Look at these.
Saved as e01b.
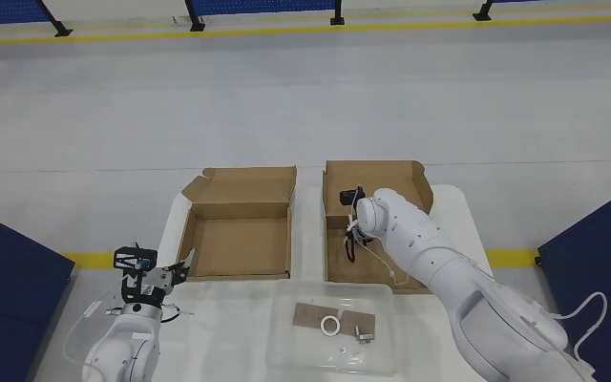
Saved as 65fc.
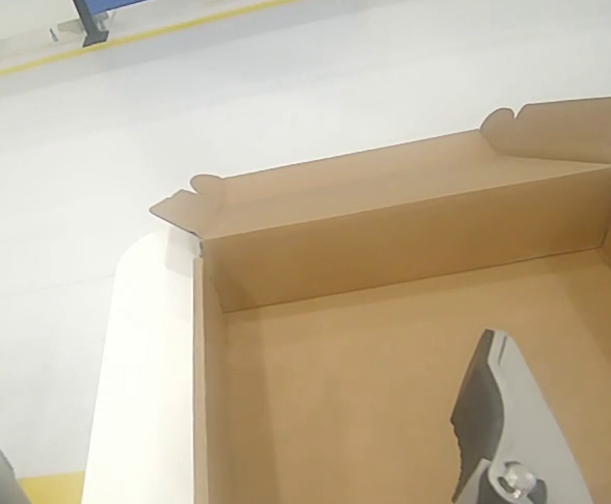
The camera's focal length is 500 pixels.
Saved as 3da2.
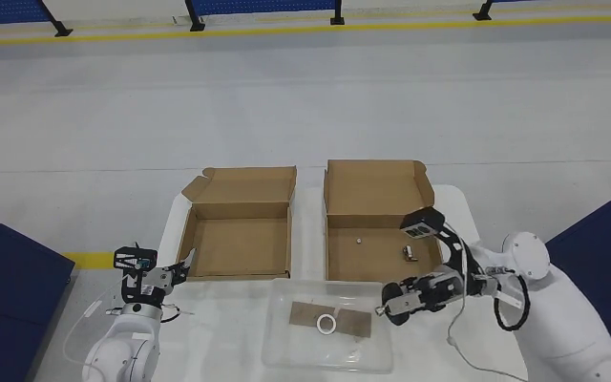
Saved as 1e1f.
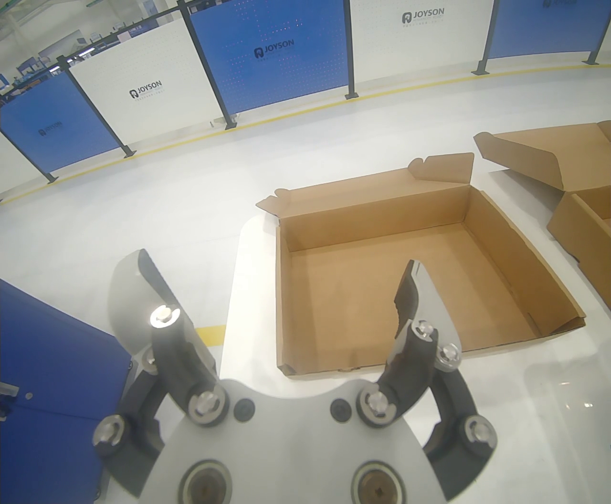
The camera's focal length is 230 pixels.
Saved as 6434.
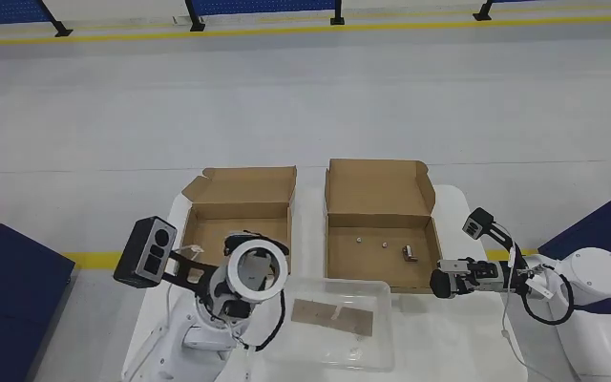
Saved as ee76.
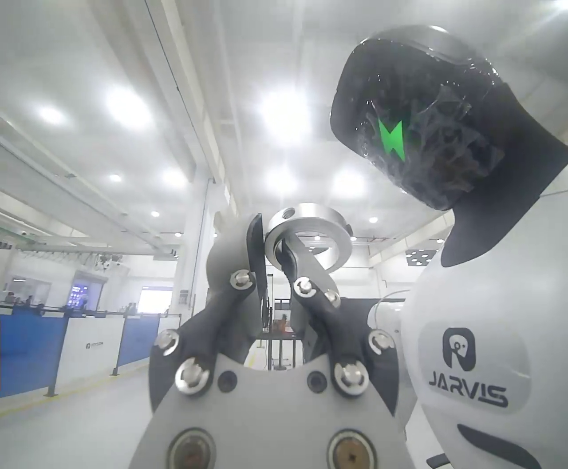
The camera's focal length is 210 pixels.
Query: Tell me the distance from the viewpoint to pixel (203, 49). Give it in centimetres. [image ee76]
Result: 336.0 cm or so.
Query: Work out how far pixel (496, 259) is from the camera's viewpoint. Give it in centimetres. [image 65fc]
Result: The camera is 41.2 cm from pixel (496, 259).
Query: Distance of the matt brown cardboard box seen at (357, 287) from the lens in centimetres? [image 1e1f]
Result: The matt brown cardboard box seen at (357, 287) sits about 34.4 cm away.
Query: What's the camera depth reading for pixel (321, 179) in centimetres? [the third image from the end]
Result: Close to 180.4 cm.
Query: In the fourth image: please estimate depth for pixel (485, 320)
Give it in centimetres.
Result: It's 27.6 cm away.
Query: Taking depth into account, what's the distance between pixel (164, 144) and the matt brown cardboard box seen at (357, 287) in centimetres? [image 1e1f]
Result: I get 359.2 cm.
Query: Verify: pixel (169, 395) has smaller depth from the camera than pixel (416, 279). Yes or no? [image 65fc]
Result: Yes
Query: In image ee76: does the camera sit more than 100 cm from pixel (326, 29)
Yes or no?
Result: Yes
